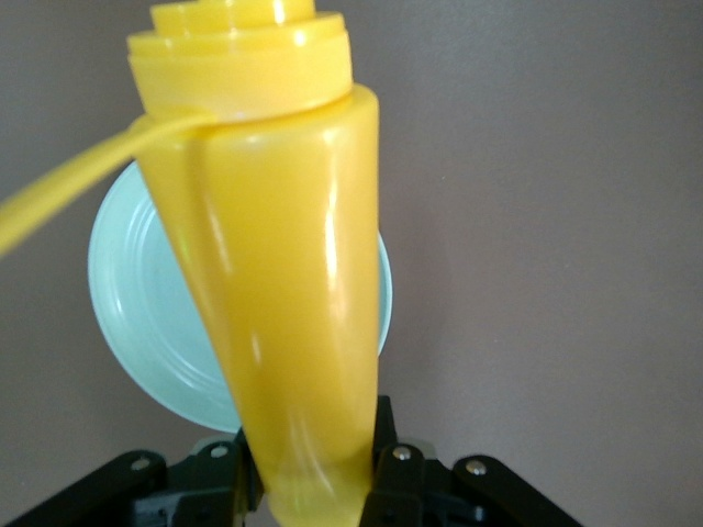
What's the distance from my viewpoint to the surface at [575, 205]? Roughly 25.7 cm.
I need the actual distance from the surface at [524, 432] to the surface at [651, 90], not the on-screen one. Roughly 22.7 cm.
Estimate the camera's range to the surface at [455, 286]. Roughly 27.7 cm.
I need to know: is the surface at [41, 325] over 20 cm from the camera? Yes.
Would the surface at [274, 58] be more than 8.5 cm from the camera in this shot? No.
